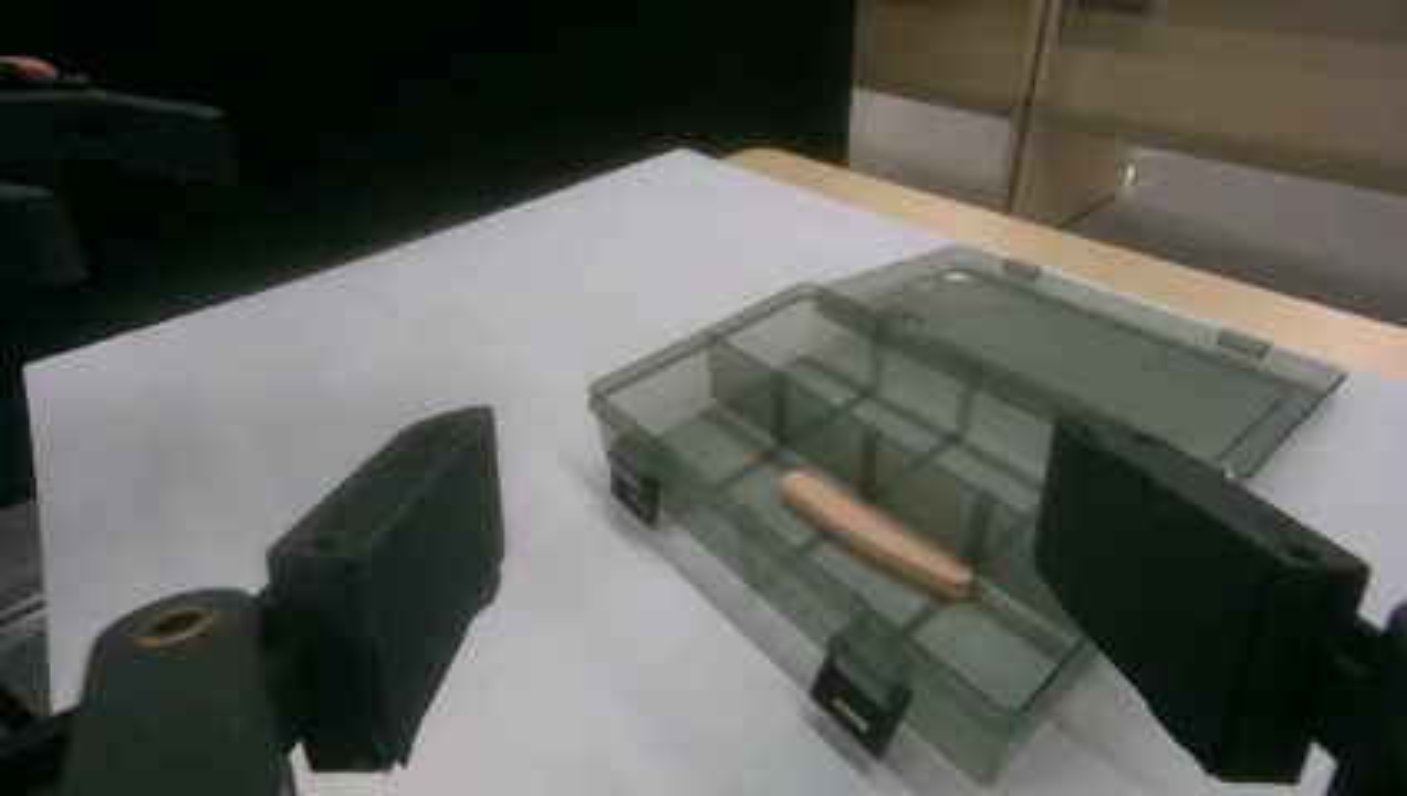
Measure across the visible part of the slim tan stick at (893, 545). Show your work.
True span ≈ 7.7 cm
Endpoints: (783, 484), (968, 588)
Span in the image = √((968 - 783)² + (588 - 484)²) = 212 px
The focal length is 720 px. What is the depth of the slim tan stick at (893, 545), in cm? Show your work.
Depth = focal length · true span / span in the image = 720 · 7.7 / 212 = 26.2 cm
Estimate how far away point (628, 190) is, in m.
0.574
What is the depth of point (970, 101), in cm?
162.3
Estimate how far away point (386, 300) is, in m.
0.457
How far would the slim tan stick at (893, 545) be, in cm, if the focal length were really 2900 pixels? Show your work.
Depth = focal length · true span / span in the image = 2900 · 7.7 / 212 = 105.3 cm
